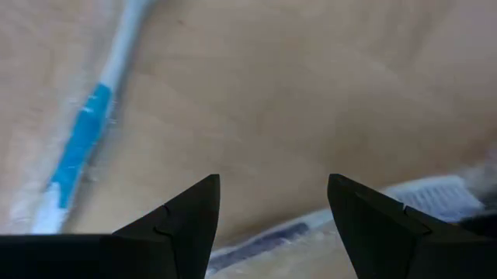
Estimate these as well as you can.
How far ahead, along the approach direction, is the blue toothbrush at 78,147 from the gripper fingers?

0.5 in

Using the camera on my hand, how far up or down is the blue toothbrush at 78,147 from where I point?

0.5 in up

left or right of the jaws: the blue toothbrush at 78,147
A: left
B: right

A: left

